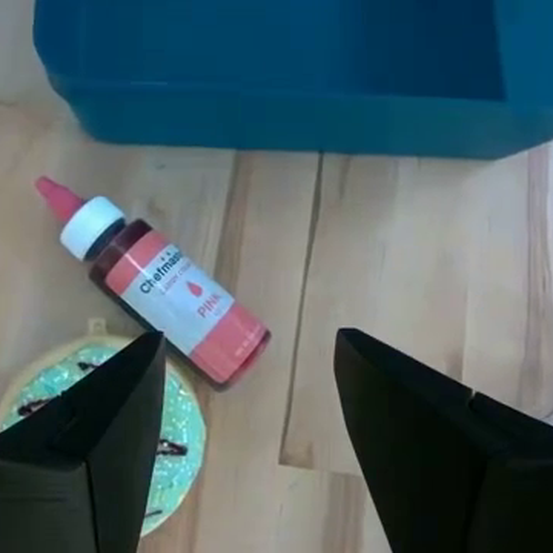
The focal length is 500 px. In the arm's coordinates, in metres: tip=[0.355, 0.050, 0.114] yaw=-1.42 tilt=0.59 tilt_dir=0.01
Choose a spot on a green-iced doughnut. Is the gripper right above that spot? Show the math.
Green-iced doughnut: at (177, 473)
Going straight down, the gripper lands at: (220, 372)
Error right in the picture ≈ -0.016 m
Error up in the picture ≈ -0.038 m
Picture right, in the arm's axes = (cos(yaw), sin(yaw)) = (cos(-1.42), sin(-1.42)) = (0.150, -0.989)
Picture up, in the arm's axes = (-sin(yaw), cos(yaw)) = (0.989, 0.150)
Move = error right × picture right + error up × picture up = -0.016 × (0.150, -0.989) + (-0.038) × (0.989, 0.150) = (-0.040, 0.010) m
New position = tip + move = (0.355, 0.050) + (-0.040, 0.010) = (0.315, 0.060) m
Distance to move = √((-0.040)² + 0.010²) = 0.041 m
Lined up (within 0.02 m)? 0.041 ≥ 0.02, so no
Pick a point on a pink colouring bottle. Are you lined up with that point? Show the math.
Pink colouring bottle: at (163, 295)
Going straight down, the gripper lands at: (220, 372)
Error right in the picture ≈ -0.023 m
Error up in the picture ≈ 0.030 m
Picture right, in the arm's axes = (cos(yaw), sin(yaw)) = (cos(-1.42), sin(-1.42)) = (0.150, -0.989)
Picture up, in the arm's axes = (-sin(yaw), cos(yaw)) = (0.989, 0.150)
Move = error right × picture right + error up × picture up = -0.023 × (0.150, -0.989) + 0.030 × (0.989, 0.150) = (0.026, 0.027) m
New position = tip + move = (0.355, 0.050) + (0.026, 0.027) = (0.381, 0.077) m
Distance to move = √(0.026² + 0.027²) = 0.037 m
Lined up (within 0.02 m)? 0.037 ≥ 0.02, so no
